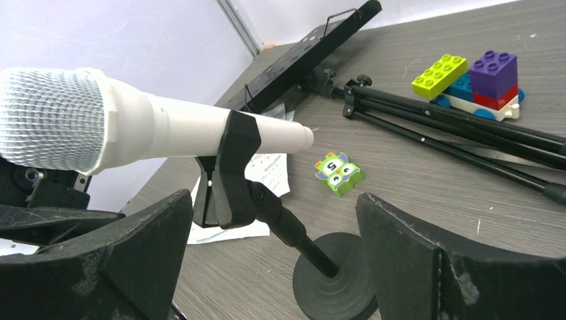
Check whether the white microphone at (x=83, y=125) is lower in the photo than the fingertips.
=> no
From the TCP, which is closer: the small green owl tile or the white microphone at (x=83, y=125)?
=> the white microphone
